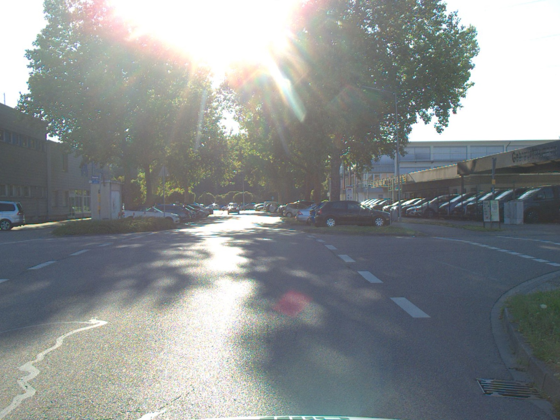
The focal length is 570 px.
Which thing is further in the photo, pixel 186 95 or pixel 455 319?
pixel 186 95

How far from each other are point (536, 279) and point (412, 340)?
574 cm

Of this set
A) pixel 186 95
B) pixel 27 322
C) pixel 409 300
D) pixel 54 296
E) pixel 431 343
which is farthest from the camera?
pixel 186 95

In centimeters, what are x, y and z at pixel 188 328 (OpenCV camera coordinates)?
(-112, 139, 695)

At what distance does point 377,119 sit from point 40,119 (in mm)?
24282

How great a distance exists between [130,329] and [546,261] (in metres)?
10.7

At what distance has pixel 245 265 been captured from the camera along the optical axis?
12937 mm

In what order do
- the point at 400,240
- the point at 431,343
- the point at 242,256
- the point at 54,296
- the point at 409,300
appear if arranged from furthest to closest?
the point at 400,240 > the point at 242,256 > the point at 54,296 > the point at 409,300 > the point at 431,343

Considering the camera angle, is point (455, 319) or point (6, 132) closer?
point (455, 319)

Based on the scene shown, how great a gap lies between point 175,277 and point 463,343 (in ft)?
20.6

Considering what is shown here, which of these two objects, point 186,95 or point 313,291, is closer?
point 313,291

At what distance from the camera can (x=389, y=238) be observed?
71.7 ft

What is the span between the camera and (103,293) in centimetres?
958

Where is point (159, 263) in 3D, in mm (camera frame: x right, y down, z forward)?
(-2855, 1210, 13329)

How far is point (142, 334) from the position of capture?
665 centimetres

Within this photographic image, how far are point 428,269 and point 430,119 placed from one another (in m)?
28.0

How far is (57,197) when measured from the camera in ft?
177

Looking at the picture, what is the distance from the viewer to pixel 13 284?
1102 cm

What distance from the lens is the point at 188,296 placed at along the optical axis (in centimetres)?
920

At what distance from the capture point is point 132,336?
21.6ft

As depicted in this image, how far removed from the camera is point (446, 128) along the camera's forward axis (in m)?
38.6

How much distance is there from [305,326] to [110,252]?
10919mm

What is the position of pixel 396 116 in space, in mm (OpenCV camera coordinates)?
(7932, -6129, 38735)
